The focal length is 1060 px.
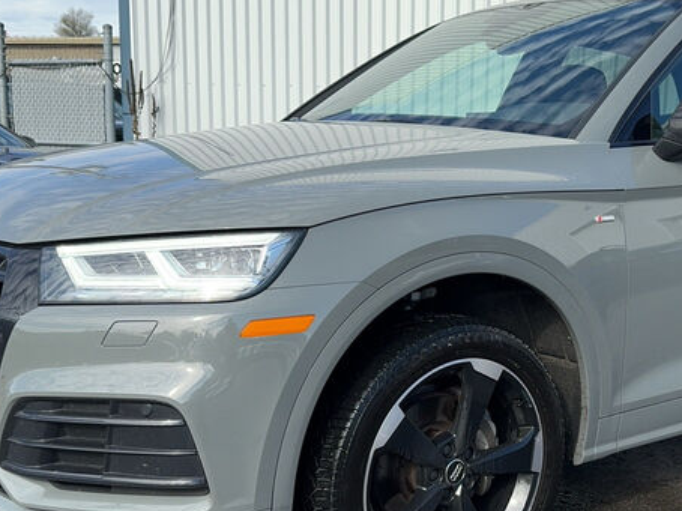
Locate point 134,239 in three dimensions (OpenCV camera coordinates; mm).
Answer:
(-434, -30, 2353)

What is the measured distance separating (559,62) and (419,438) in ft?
4.57

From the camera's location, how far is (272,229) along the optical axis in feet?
7.59

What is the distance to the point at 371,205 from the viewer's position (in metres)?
2.43

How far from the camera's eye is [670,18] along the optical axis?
3.24m

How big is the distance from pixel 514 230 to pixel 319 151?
21.7 inches

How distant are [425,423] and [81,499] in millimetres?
818

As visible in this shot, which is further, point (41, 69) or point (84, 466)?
point (41, 69)

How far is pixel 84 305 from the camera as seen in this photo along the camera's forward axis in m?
2.32

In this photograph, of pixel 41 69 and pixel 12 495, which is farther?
pixel 41 69

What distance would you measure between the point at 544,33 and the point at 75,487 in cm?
209

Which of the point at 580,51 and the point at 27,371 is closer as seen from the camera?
the point at 27,371

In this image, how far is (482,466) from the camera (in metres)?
2.61

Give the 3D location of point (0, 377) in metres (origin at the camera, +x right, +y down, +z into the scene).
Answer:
(-0.73, 0.27, 2.41)

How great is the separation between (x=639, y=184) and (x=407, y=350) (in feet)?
2.90

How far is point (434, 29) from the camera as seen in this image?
13.7 feet

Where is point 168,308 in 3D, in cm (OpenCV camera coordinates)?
(-35, 11, 227)

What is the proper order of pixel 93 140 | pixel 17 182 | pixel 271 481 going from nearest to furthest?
pixel 271 481 < pixel 17 182 < pixel 93 140

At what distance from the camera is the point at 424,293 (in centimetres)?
262

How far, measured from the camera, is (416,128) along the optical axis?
314cm

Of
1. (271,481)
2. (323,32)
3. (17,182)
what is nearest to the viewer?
(271,481)

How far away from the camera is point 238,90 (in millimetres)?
10954

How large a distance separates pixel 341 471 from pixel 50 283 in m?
0.74
